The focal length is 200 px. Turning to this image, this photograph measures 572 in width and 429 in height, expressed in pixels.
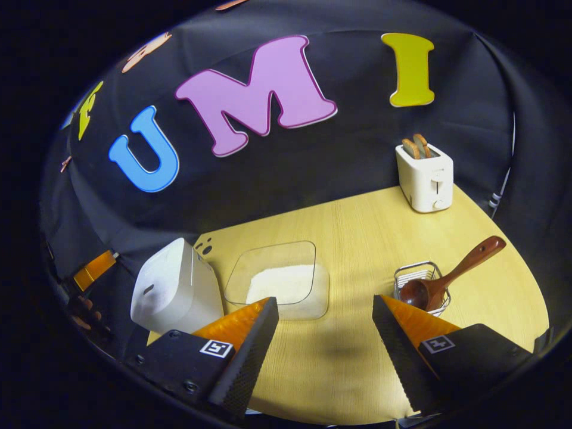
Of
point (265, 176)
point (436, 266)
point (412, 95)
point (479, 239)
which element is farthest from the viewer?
point (265, 176)

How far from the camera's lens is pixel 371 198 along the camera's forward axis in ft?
1.98

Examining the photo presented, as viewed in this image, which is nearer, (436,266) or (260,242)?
(436,266)

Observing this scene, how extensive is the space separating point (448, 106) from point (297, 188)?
23.63 inches

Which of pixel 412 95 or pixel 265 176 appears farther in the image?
pixel 265 176

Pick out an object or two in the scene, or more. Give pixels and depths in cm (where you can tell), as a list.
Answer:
- wooden table (352,238): 49.7 cm
- white toaster (425,173): 36.2 cm
- wooden spoon (453,274): 15.6 cm
- wire chopstick holder (410,273)
- cooker (176,292): 29.4 cm

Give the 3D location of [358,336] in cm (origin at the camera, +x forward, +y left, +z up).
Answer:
(26.3, -12.0, -25.1)

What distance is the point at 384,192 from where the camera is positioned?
60.4 centimetres

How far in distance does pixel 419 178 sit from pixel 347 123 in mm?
250

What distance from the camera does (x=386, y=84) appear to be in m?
0.33

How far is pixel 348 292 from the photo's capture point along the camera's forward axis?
0.36m

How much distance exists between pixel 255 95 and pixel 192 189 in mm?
411

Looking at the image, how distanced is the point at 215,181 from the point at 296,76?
1.407 ft

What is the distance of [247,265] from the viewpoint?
1.525 feet

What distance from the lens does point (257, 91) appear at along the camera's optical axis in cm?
36.9

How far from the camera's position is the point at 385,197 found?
57.5 cm

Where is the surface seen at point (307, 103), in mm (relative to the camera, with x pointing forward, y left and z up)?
(397, -39, 306)

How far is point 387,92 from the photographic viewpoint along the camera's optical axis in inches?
13.90
